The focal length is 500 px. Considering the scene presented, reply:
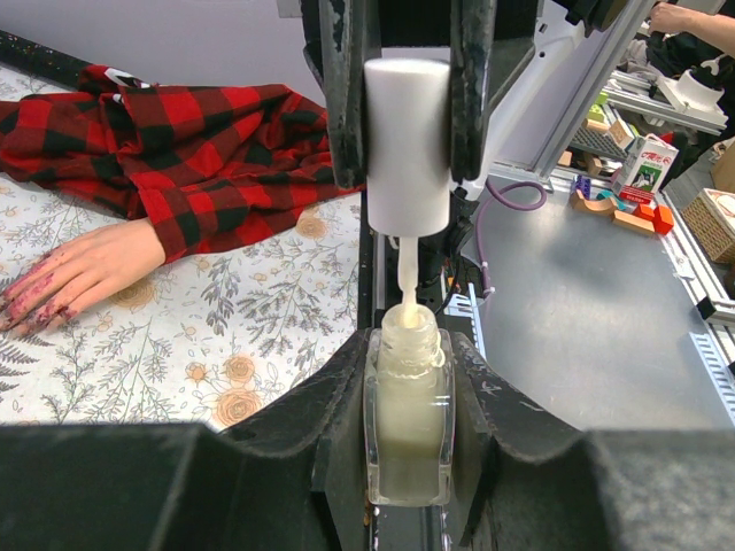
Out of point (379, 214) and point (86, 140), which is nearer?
point (379, 214)

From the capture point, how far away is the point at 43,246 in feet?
1.770

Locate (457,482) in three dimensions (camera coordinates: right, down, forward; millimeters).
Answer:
(18, 42, 97)

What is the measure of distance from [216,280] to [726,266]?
2.640m

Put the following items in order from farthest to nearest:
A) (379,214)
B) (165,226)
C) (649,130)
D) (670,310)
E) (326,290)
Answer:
1. (649,130)
2. (670,310)
3. (326,290)
4. (165,226)
5. (379,214)

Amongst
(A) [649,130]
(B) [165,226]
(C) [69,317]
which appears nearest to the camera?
(C) [69,317]

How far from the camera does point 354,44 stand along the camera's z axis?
0.087 metres

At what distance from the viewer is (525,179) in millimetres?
843

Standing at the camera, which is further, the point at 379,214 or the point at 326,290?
the point at 326,290

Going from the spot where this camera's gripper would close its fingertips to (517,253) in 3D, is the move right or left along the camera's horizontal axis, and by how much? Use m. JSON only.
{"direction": "right", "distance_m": 0.207}

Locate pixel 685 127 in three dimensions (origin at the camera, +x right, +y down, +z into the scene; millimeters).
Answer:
(836, -390, 1217)

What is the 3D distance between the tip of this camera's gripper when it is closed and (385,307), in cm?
43.3

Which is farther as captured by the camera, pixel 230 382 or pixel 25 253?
pixel 25 253

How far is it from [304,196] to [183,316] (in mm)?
221

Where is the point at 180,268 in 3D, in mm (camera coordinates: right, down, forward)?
(-201, -8, 559)

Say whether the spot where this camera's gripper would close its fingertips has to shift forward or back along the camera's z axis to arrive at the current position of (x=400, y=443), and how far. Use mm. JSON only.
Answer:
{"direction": "back", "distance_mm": 42}

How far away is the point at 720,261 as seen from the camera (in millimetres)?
2302

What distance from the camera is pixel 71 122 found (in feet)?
1.985

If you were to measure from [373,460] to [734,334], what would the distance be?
0.812 meters

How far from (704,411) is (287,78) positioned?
74.7 centimetres

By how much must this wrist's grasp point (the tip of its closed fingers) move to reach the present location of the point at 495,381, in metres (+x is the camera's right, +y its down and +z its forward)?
(0.014, 0.002, -0.048)

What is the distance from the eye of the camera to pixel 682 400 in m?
0.587

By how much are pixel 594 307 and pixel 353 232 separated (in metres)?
0.353

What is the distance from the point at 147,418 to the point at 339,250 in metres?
0.286

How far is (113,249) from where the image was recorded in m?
0.504

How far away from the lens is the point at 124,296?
52.0 cm

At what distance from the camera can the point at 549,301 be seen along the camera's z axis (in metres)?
0.655
